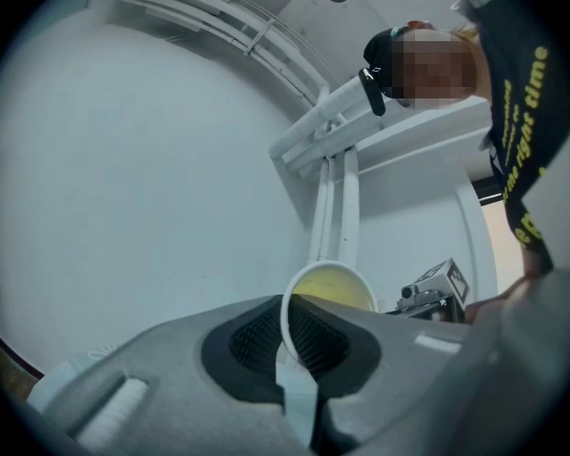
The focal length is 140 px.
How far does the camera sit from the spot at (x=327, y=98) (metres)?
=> 0.648 metres.
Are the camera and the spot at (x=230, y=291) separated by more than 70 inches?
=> No.
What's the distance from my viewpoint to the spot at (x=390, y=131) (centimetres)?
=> 73.9 centimetres.
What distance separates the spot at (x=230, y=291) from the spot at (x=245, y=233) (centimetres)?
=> 34.6 centimetres.
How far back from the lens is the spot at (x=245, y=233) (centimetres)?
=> 86.3 centimetres.
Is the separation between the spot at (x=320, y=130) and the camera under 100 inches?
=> Yes.
